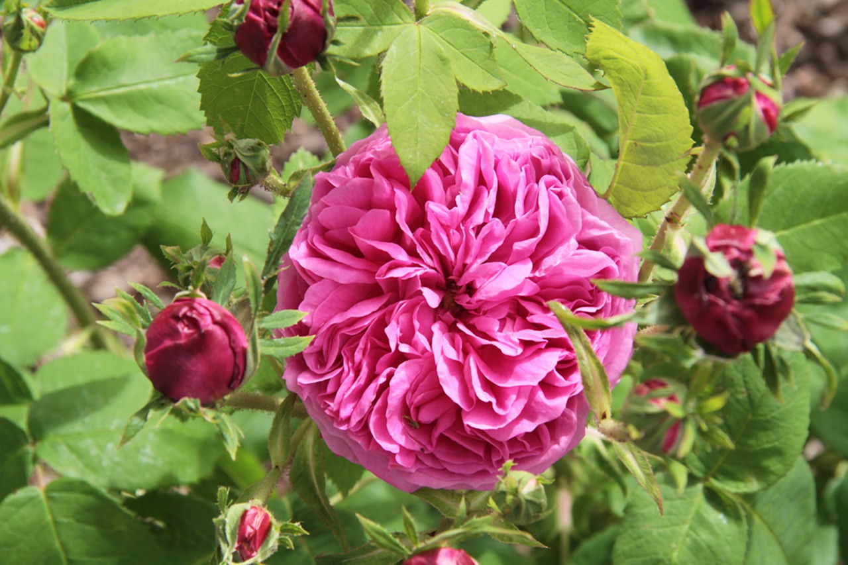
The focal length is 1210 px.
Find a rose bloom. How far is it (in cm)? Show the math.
Position in the image: (453, 305)
Edge pixels: (379, 476), (529, 130)
Size in the image = sqrt((529 - 379)^2 + (476 - 130)^2) = 377 px
Actual size ≈ 7.9 cm
Distance from the camera = focal length * actual size / size in the image = 1210 * 7.9 / 377 = 25.4 cm
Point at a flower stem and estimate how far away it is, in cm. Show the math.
Position in the image: (681, 205)
Edge pixels: (640, 280), (717, 142)
Size in the image = sqrt((717 - 640)^2 + (280 - 142)^2) = 158 px
Actual size ≈ 3.3 cm
Distance from the camera = focal length * actual size / size in the image = 1210 * 3.3 / 158 = 25.3 cm
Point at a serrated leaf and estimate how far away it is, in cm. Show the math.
Position in the image: (642, 122)
Edge pixels: (623, 36), (657, 208)
Size in the image = sqrt((657 - 623)^2 + (208 - 36)^2) = 175 px
Actual size ≈ 3.9 cm
Distance from the camera = focal length * actual size / size in the image = 1210 * 3.9 / 175 = 27.0 cm
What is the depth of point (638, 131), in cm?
26.9
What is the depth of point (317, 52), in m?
0.243
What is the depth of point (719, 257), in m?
0.213
